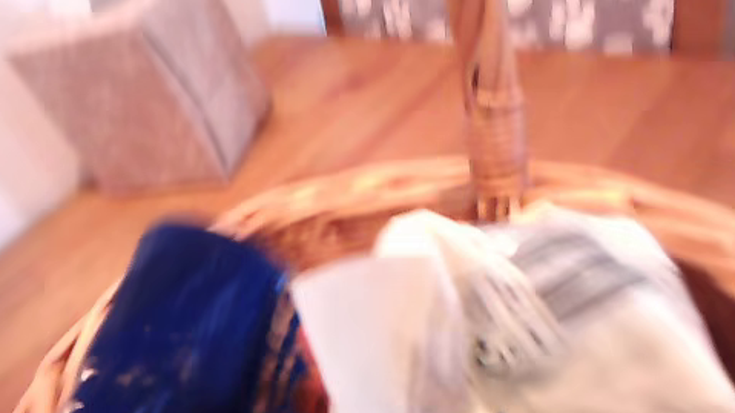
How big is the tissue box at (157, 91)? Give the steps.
Real span ≈ 13.8 cm
Edge pixels: (69, 140), (243, 44)
Apparent span = √((243 - 69)² + (140 - 44)²) = 199 px
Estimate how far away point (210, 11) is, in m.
0.46
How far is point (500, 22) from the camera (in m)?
0.15
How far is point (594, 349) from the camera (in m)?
0.13
